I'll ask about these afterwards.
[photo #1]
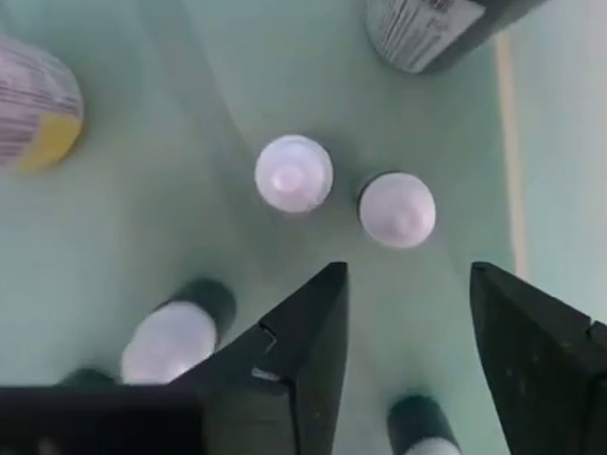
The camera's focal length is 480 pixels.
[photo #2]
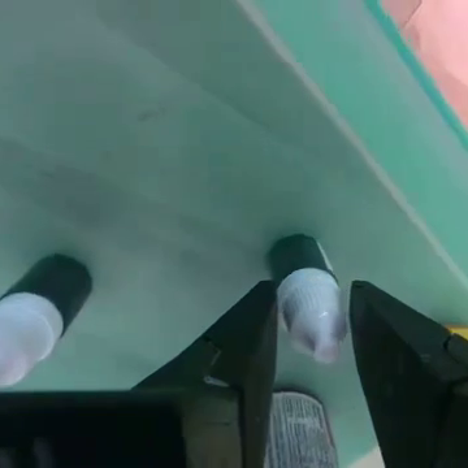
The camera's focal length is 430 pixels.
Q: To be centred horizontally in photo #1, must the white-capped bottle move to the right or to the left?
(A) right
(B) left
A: (B) left
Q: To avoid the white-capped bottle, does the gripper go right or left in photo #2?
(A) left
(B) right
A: (B) right
